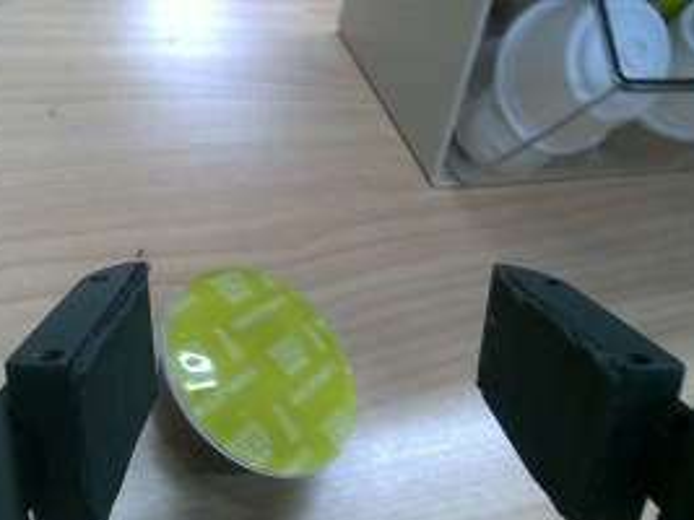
The width of the coffee pod is 5 cm.
